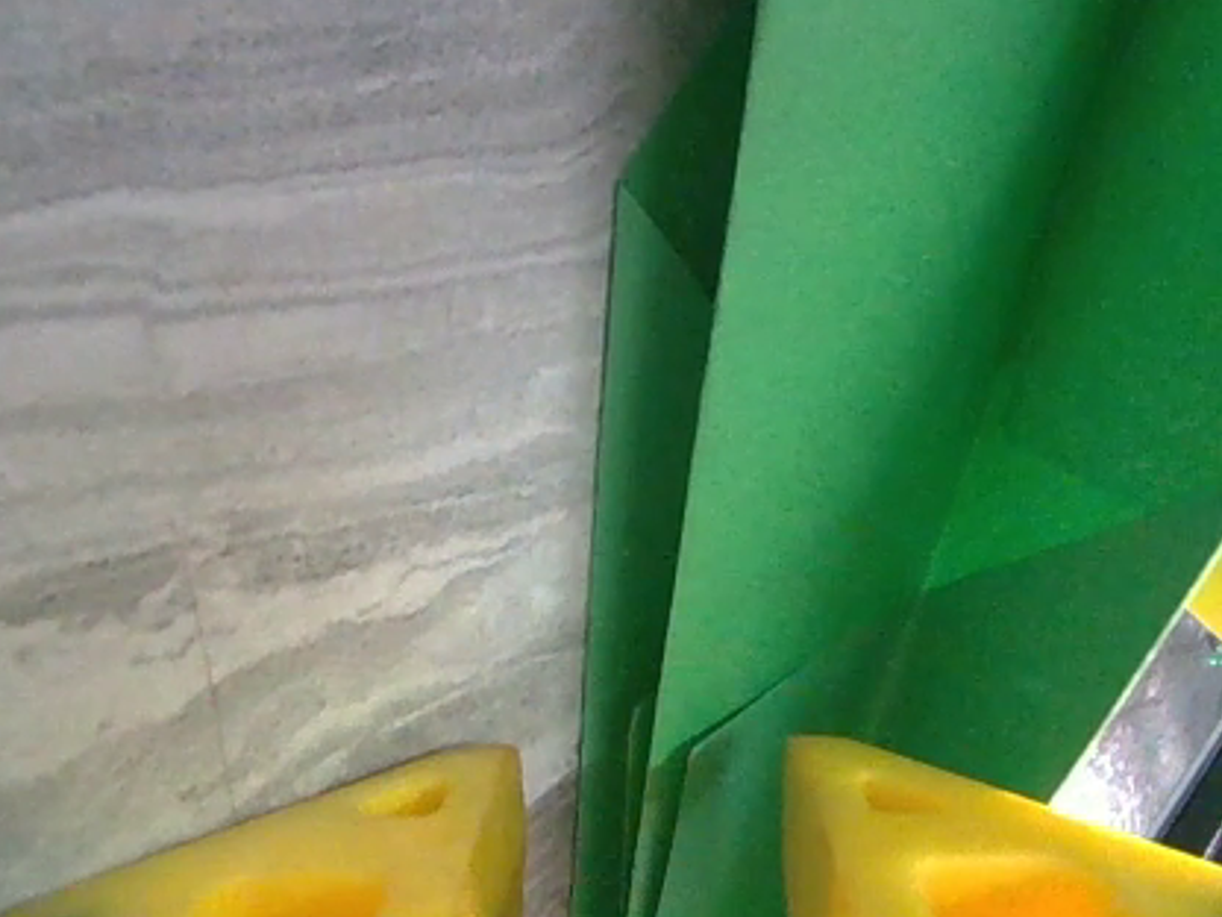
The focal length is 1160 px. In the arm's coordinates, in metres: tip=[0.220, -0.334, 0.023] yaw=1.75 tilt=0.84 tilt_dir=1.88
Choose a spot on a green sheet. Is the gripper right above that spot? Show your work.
Green sheet: at (959, 263)
Where the gripper would land: (565, 751)
Offset right in the image ≈ 0.028 m
Offset up in the image ≈ 0.041 m
Image right, in the arm's axes = (cos(yaw), sin(yaw)) = (cos(1.75), sin(1.75)) = (-0.178, 0.984)
Image up, in the arm's axes = (-sin(yaw), cos(yaw)) = (-0.984, -0.178)
Move = offset right * image right + offset up * image up = 0.028 * (-0.178, 0.984) + 0.041 * (-0.984, -0.178) = (-0.045, 0.020) m
New position = tip + move = (0.220, -0.334) + (-0.045, 0.020) = (0.175, -0.314) m
Distance to move = sqrt((-0.045)^2 + 0.020^2) = 0.049 m
Lined up (within 0.02 m)? 0.049 >= 0.02, so no
